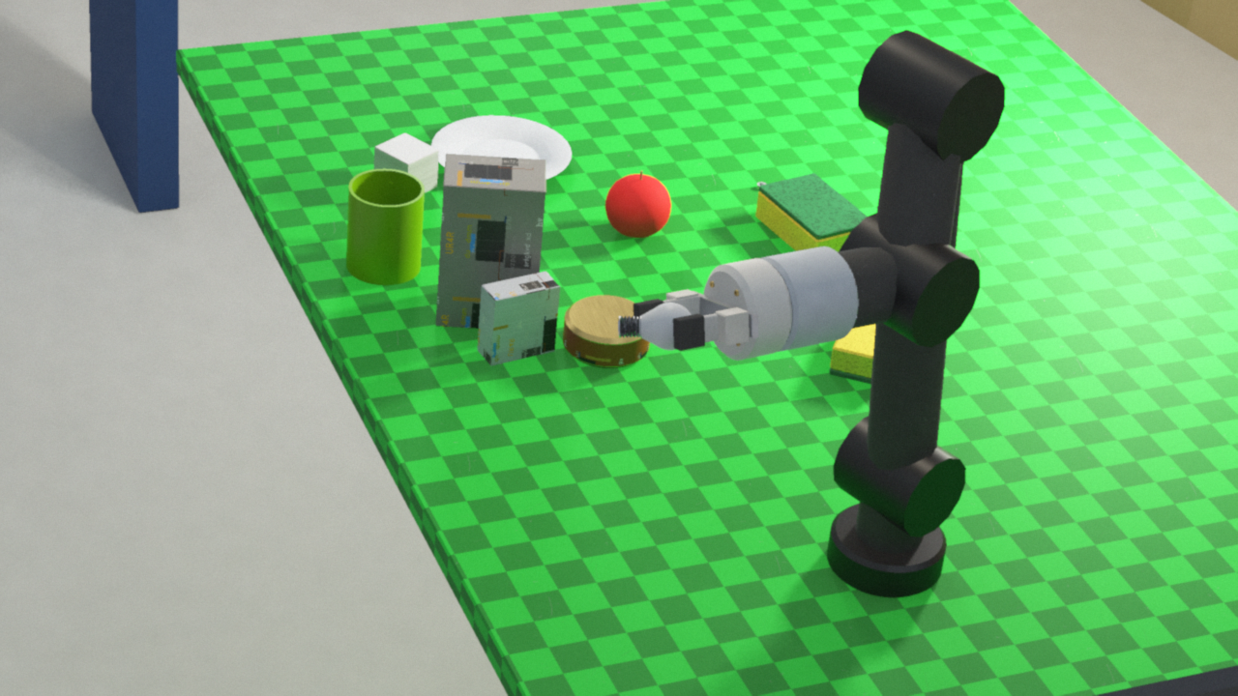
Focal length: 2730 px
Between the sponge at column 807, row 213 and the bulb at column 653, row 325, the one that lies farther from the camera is the sponge.
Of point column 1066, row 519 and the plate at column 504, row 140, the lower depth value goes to point column 1066, row 519.
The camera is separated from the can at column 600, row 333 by 2.63 m.
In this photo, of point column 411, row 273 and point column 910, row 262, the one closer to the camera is point column 910, row 262.
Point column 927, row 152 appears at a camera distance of 2.10 m.
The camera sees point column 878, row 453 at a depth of 2.32 m.
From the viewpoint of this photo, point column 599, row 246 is 2.83 m away.
